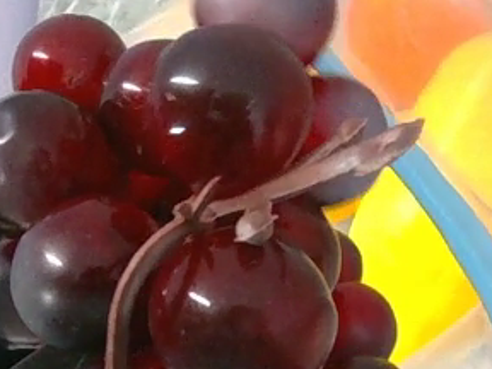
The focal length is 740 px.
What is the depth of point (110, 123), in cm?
10.9
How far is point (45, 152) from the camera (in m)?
0.101
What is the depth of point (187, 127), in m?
0.097
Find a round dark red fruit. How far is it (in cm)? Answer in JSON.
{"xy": [240, 306], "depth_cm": 8.7}
